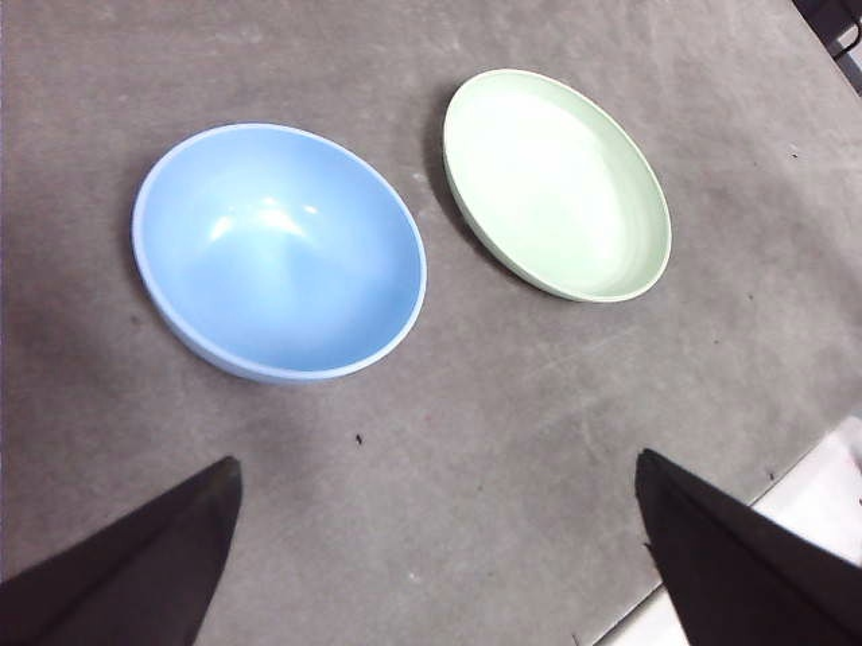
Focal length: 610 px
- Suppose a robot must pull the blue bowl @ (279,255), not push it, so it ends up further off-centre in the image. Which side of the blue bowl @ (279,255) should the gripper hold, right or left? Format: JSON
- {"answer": "left"}
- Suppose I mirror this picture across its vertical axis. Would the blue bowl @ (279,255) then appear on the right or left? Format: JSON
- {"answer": "right"}
